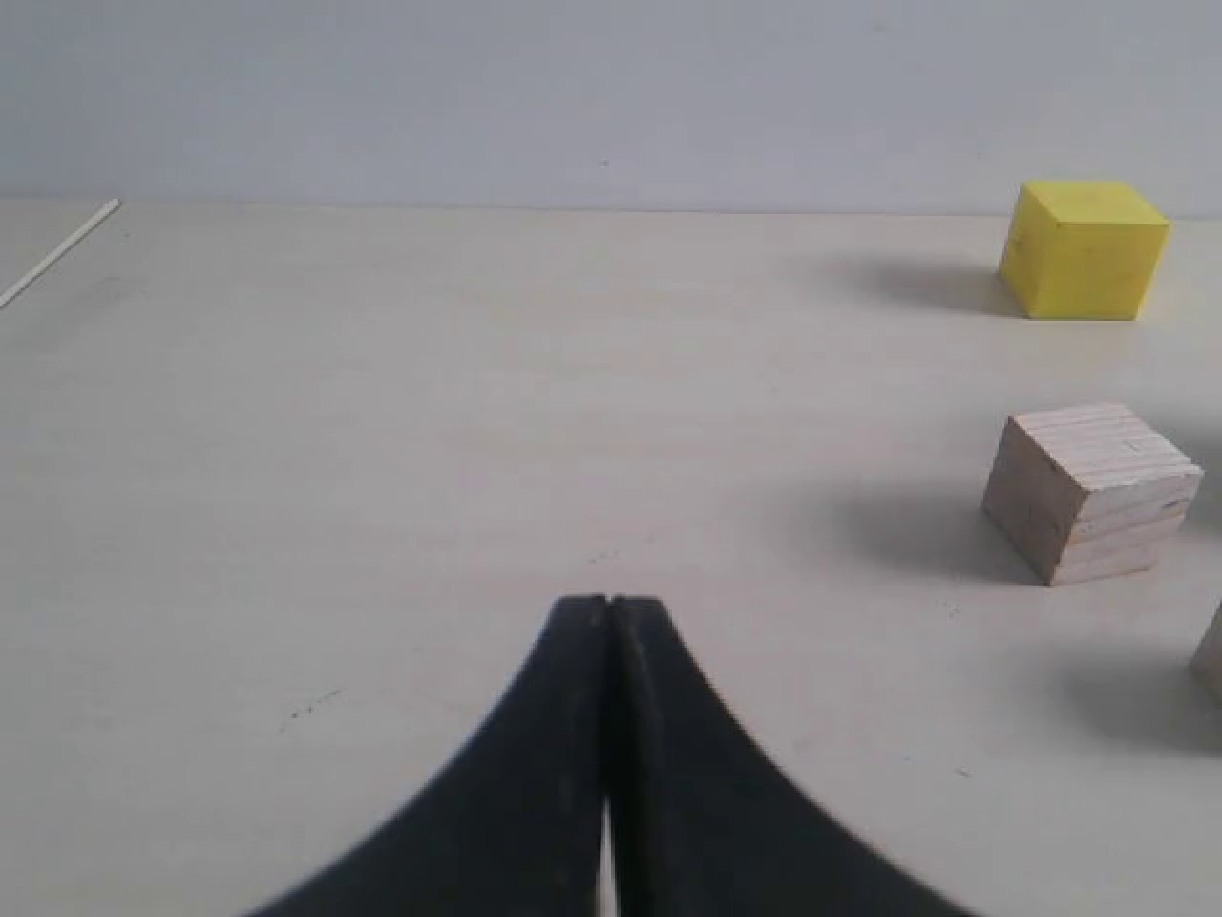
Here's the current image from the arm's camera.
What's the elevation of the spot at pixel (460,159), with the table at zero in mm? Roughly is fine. Approximately 35 millimeters.
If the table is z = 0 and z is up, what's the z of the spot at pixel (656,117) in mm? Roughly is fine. Approximately 67 millimeters.
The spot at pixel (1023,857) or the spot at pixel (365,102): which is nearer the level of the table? The spot at pixel (1023,857).
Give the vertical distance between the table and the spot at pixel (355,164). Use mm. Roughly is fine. Approximately 30 millimeters.
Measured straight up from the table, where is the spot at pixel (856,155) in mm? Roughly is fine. Approximately 41 millimeters.
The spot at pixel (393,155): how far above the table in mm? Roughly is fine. Approximately 37 millimeters.
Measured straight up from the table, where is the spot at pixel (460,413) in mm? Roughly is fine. Approximately 0 millimeters.
